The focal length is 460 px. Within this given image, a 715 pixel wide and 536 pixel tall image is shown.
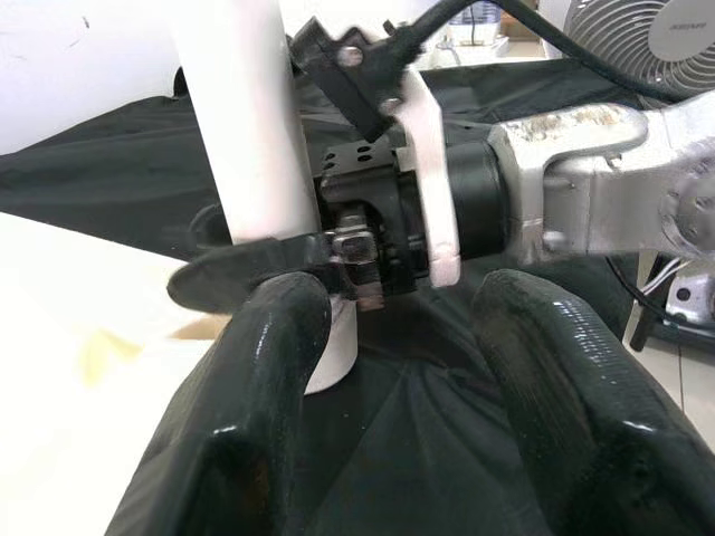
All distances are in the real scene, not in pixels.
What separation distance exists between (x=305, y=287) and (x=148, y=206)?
0.30 meters

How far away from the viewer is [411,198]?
15.7 cm

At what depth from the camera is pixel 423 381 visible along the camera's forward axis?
8.47 inches

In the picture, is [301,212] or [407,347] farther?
[407,347]

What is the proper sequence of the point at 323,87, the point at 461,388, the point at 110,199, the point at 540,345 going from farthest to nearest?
the point at 110,199 > the point at 461,388 > the point at 323,87 > the point at 540,345

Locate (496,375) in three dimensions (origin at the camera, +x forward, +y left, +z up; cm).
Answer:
(8.9, -2.7, -2.2)

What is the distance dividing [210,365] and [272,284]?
0.088 feet

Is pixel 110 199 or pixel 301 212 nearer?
pixel 301 212

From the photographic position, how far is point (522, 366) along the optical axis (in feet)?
0.25

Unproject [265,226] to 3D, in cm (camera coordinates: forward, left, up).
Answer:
(15.6, 3.2, 1.3)

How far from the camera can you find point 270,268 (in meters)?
0.15

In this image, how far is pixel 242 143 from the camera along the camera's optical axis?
14.3cm

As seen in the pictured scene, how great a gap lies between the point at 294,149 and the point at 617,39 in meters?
0.39

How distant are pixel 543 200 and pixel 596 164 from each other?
0.063 feet

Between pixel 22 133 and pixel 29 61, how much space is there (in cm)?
7.9

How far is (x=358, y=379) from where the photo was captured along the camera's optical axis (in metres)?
0.22

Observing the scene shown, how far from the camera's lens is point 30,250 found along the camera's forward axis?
281 mm

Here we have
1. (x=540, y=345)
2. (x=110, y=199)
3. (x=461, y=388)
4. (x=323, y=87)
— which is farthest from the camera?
(x=110, y=199)

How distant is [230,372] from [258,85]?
4.00 inches

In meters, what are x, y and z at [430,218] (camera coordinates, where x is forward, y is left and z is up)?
(0.152, -0.024, 0.016)

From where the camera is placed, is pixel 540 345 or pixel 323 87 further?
pixel 323 87

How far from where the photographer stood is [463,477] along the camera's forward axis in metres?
0.18

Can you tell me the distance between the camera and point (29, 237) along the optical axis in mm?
289
